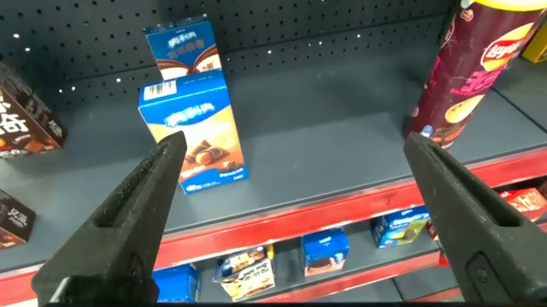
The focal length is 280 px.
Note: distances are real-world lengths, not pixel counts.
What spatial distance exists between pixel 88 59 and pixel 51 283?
1.630 feet

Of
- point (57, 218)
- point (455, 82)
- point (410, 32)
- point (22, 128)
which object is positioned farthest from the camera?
point (410, 32)

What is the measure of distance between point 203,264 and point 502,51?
2.350 ft

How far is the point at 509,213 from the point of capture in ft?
0.26

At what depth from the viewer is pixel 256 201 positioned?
359mm

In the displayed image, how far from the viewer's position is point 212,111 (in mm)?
284

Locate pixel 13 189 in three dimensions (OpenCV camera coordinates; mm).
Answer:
(-371, 52, 397)

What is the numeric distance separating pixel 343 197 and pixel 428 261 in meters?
0.54

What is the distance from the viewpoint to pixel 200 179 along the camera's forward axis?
355 millimetres

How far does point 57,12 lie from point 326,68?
43.6cm

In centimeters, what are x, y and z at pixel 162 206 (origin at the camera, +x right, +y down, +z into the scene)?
(-3.9, 1.9, 10.0)

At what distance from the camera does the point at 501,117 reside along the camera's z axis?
433mm

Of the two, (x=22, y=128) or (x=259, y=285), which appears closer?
(x=22, y=128)

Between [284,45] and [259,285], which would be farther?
[259,285]

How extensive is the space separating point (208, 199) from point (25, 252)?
0.738 ft

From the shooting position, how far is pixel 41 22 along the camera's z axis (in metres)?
0.40

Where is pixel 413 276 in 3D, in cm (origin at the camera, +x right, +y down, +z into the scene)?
(52.9, 46.5, 104.6)

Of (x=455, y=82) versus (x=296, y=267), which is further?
(x=296, y=267)

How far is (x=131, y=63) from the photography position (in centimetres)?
47.5

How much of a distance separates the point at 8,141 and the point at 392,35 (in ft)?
2.21

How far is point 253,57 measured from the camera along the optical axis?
0.52 metres

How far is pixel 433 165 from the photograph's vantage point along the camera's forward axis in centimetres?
10.2

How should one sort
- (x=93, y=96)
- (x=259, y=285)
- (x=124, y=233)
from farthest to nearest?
(x=259, y=285), (x=93, y=96), (x=124, y=233)
